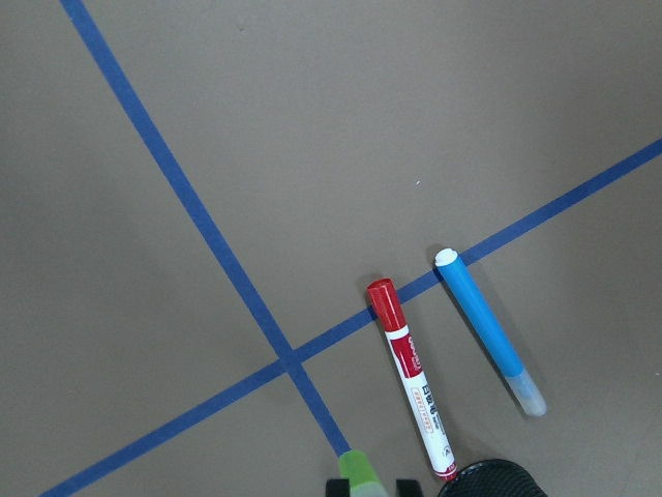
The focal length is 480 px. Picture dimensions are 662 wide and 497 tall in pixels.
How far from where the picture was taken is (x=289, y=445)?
1.012ft

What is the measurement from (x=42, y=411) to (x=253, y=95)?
0.222 metres

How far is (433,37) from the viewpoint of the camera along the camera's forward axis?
289 mm

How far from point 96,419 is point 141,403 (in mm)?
27

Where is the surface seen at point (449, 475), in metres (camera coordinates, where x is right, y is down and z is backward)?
(0.078, 0.151, -0.316)

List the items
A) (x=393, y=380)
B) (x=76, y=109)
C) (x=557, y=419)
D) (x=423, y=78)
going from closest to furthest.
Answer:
1. (x=76, y=109)
2. (x=423, y=78)
3. (x=393, y=380)
4. (x=557, y=419)

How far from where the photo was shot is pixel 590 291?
1.087 ft

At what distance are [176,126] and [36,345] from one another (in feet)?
0.489

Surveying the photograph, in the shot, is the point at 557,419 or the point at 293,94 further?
the point at 557,419

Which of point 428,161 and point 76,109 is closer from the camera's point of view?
point 76,109

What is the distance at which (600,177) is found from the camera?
32.1cm

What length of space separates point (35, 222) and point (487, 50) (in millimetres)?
285

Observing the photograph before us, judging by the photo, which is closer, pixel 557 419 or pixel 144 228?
pixel 144 228

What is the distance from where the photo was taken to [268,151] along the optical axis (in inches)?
11.08

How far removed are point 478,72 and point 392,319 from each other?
162mm

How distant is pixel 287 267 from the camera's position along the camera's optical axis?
293mm

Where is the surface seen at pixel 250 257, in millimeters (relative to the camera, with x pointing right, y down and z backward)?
(-48, 6, -288)

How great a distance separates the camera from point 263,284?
29.2cm

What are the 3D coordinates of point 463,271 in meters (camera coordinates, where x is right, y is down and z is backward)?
(0.083, 0.016, -0.300)

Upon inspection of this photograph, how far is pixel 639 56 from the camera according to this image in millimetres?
314

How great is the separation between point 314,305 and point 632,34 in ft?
0.893

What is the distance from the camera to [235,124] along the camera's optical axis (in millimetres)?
276

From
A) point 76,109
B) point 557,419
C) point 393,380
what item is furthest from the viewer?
point 557,419
